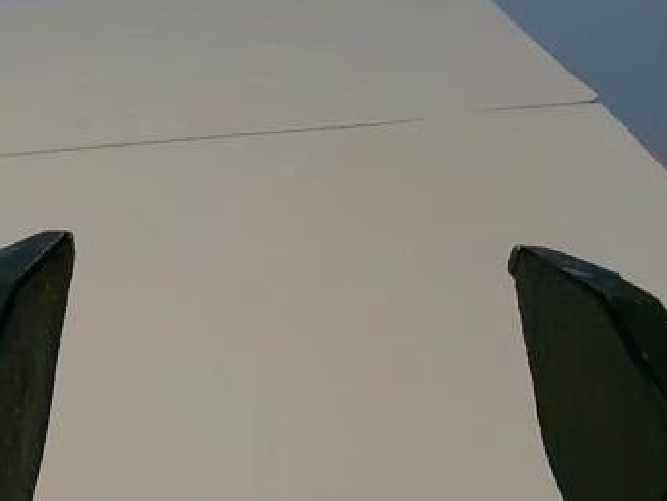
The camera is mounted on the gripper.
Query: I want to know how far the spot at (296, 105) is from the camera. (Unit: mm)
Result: 486
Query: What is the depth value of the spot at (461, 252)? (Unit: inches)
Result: 13.2
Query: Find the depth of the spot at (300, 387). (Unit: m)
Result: 0.268
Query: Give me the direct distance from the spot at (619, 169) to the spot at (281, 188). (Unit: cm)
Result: 16.7
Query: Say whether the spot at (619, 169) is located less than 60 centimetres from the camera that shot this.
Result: yes
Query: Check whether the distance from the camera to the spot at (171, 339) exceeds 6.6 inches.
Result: yes
